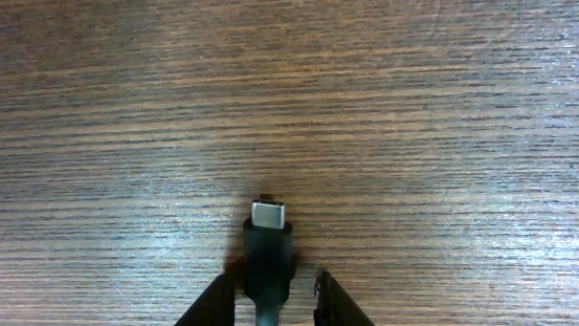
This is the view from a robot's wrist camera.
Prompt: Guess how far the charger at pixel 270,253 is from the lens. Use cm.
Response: Approximately 8.6 centimetres

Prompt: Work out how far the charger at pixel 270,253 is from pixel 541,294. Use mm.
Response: Approximately 73 millimetres

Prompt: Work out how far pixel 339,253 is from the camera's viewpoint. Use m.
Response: Approximately 0.089 metres

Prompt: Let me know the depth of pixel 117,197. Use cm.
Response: Approximately 8.6 centimetres

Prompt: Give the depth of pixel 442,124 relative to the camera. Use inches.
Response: Approximately 3.0 inches

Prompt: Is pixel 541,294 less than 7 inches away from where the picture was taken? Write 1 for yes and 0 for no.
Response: 1

